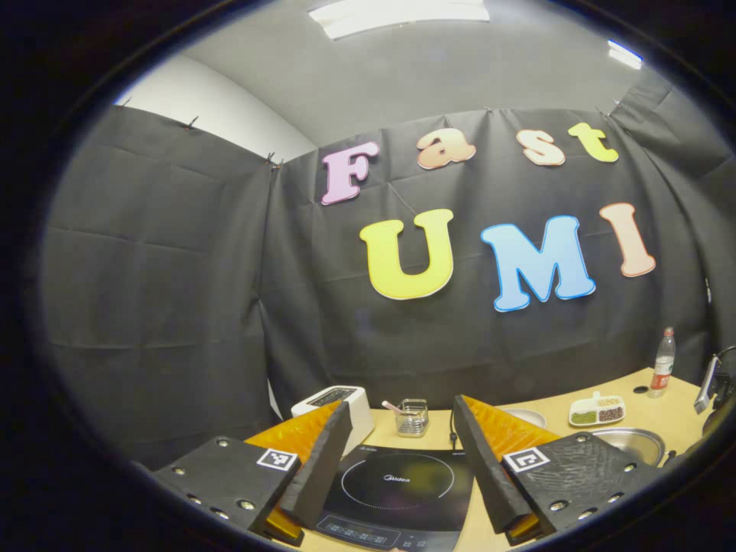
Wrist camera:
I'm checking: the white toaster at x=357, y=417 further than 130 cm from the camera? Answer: No.
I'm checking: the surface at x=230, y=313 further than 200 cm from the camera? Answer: No.
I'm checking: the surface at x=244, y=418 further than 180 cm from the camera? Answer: No.
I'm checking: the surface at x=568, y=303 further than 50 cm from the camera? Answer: Yes.
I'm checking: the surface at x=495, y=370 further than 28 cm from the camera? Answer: Yes.
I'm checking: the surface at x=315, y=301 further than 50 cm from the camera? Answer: Yes.
